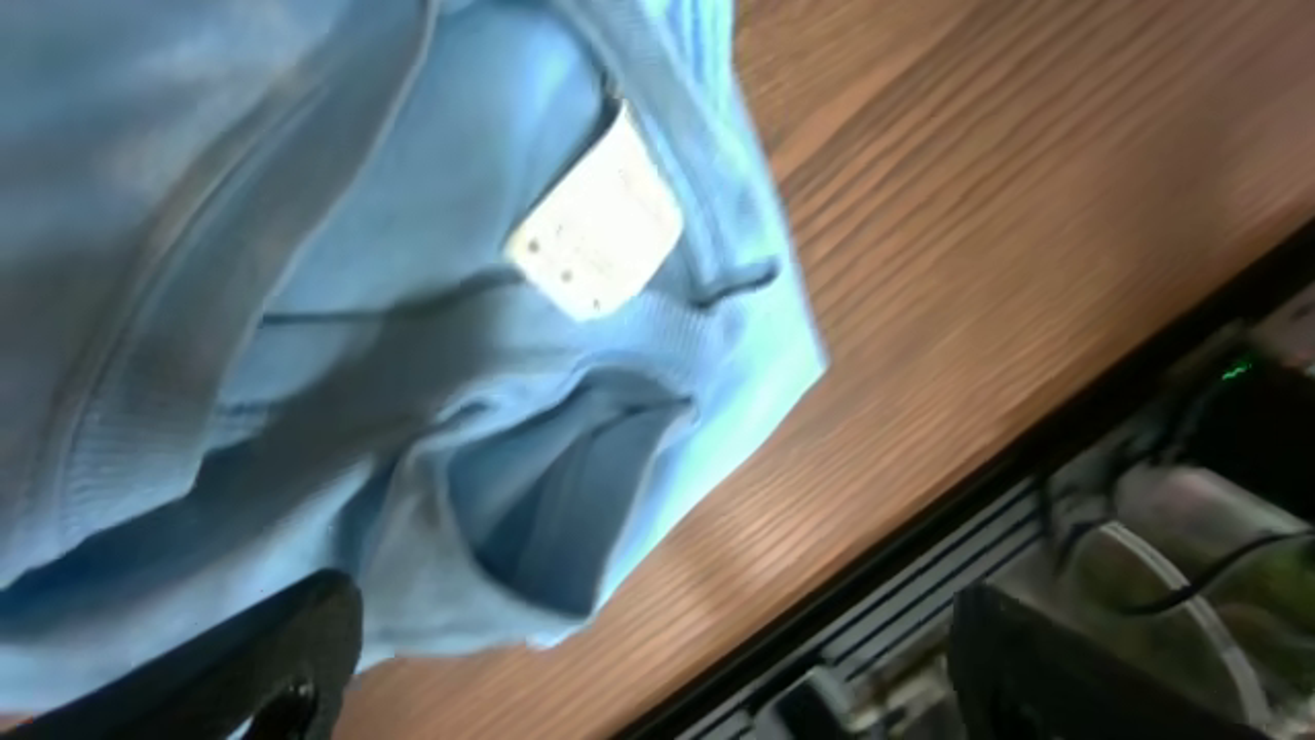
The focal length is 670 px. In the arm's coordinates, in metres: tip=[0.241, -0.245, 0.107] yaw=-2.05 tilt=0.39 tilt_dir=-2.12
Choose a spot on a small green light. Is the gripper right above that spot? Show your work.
Small green light: pixel (1237, 371)
Where the gripper would land: (501, 309)
Offset right in the picture ~ 0.316 m
Offset up in the picture ~ -0.061 m
Picture right, in the arm's axes = (cos(yaw), sin(yaw)) = (cos(-2.05), sin(-2.05)) = (-0.461, -0.887)
Picture up, in the arm's axes = (-sin(yaw), cos(yaw)) = (0.887, -0.461)
Move = offset right * picture right + offset up * picture up = 0.316 * (-0.461, -0.887) + (-0.061) * (0.887, -0.461) = (-0.200, -0.252) m
New position = tip + move = (0.241, -0.245) + (-0.200, -0.252) = (0.041, -0.497) m
Distance to move = sqrt((-0.200)**2 + (-0.252)**2) = 0.322 m
Lined up (within 0.02 m)? 0.322 >= 0.02, so no
